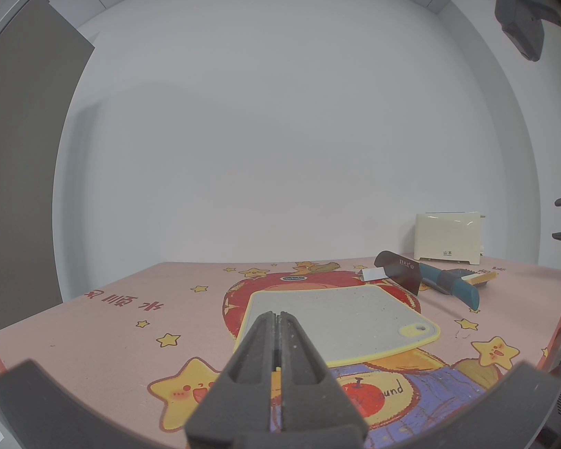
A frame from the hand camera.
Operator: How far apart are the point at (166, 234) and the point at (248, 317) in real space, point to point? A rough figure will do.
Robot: 20 inches
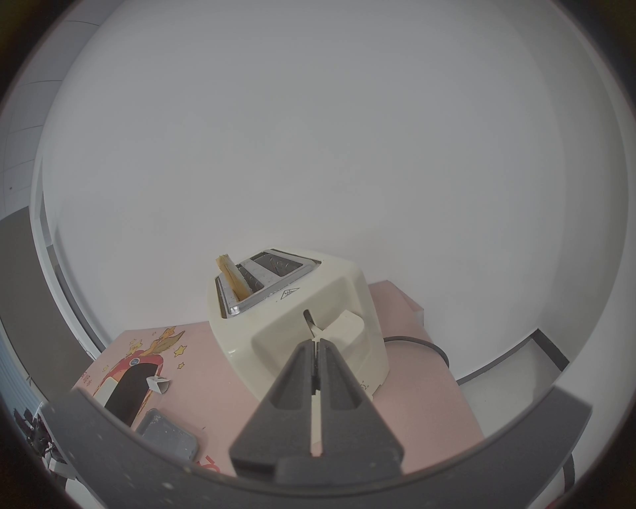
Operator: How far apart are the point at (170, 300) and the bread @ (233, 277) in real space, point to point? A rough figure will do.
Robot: 18 inches
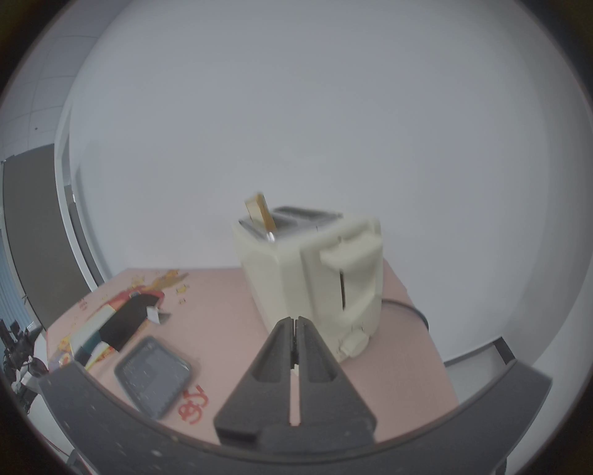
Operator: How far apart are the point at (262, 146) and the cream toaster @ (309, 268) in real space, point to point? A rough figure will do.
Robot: 12 inches
